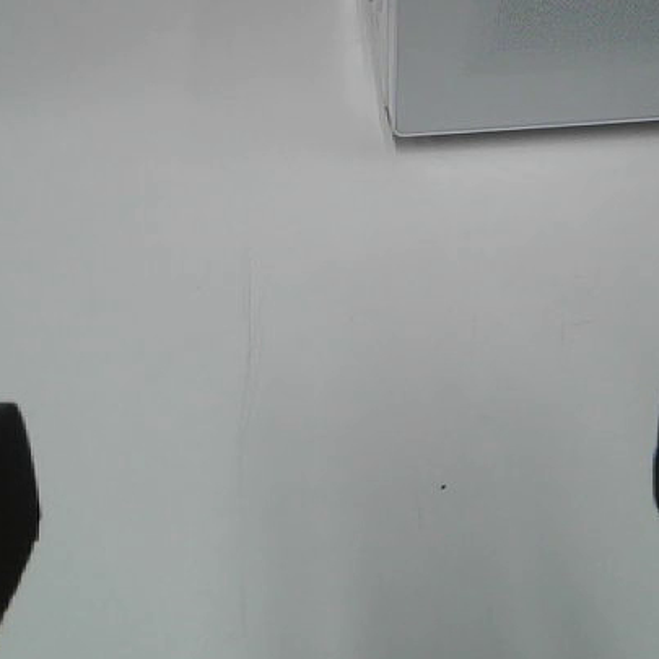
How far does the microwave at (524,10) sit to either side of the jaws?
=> Right: 10 centimetres
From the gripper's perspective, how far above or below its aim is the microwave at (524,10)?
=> Up: 4 centimetres
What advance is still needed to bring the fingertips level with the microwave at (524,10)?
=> Approximately 38 centimetres
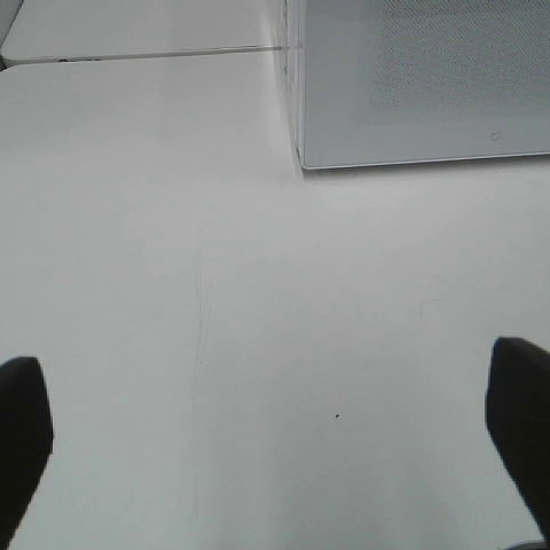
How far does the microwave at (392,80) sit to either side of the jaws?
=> Right: 10 centimetres
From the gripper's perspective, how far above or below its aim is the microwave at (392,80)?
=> Up: 4 centimetres
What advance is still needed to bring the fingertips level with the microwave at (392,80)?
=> Approximately 37 centimetres
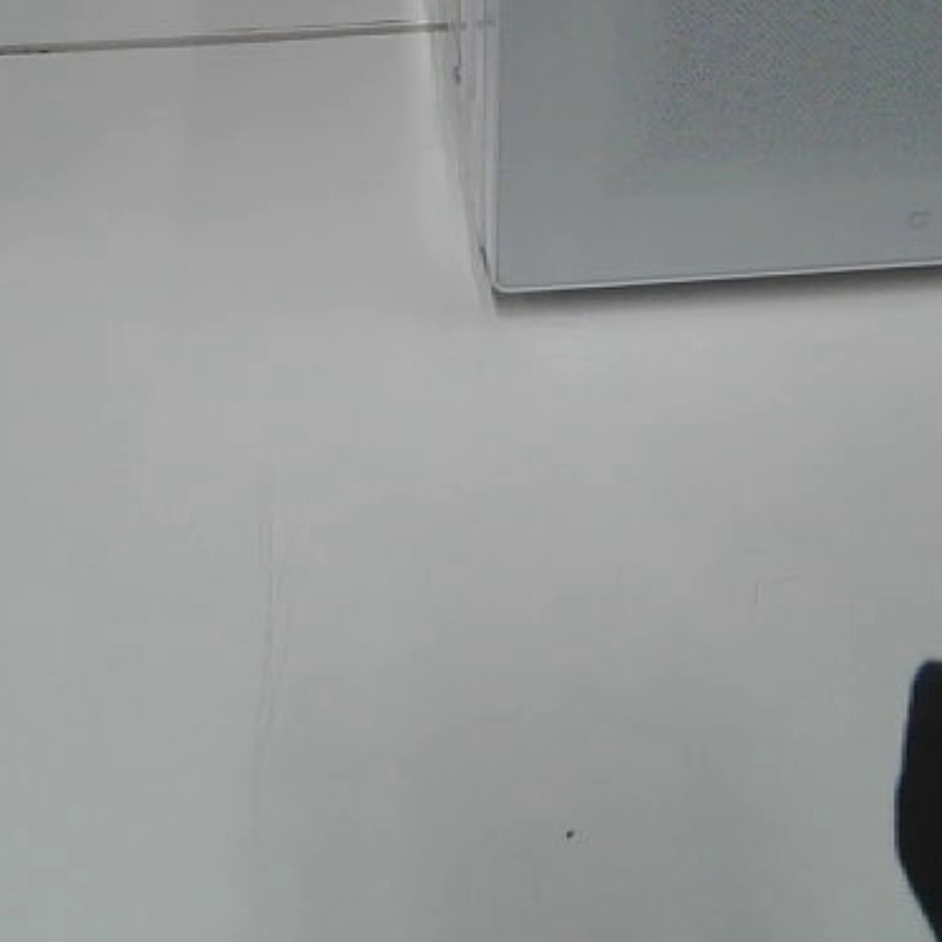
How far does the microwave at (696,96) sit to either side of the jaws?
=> Right: 10 centimetres
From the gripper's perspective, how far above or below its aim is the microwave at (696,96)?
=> Up: 4 centimetres
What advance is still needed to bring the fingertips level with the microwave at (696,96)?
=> Approximately 38 centimetres
